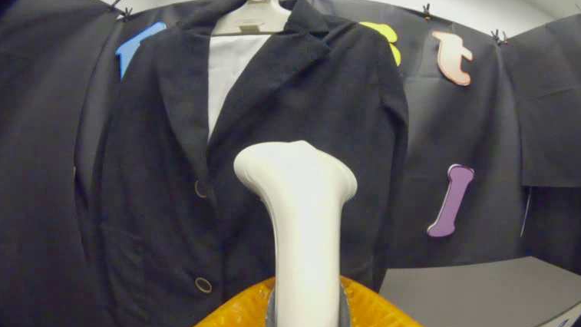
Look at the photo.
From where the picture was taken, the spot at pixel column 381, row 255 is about 24.6cm away.
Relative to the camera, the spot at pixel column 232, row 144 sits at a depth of 26.0cm.
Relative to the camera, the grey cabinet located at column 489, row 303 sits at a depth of 23.5cm.
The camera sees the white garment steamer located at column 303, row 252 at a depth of 11.4cm.
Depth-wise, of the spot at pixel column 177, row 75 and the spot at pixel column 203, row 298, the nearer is the spot at pixel column 203, row 298.
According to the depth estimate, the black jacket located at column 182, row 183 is 24.6cm from the camera.
